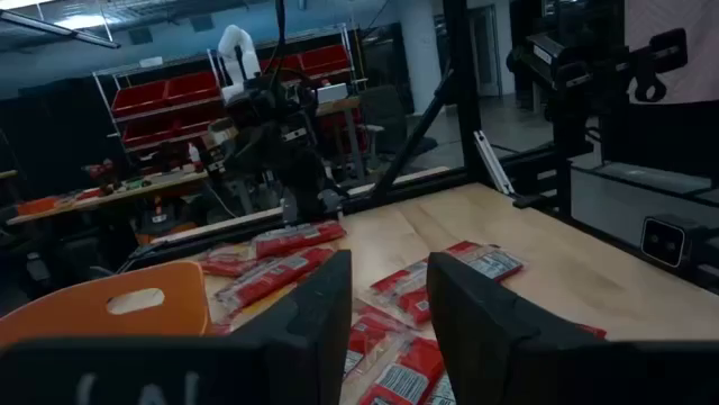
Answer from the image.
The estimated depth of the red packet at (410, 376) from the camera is 12 inches.
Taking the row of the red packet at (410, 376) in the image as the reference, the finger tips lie above it.
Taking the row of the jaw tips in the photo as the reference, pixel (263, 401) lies below it.
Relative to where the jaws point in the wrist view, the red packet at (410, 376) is 7 inches down.
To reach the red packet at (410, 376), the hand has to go right.
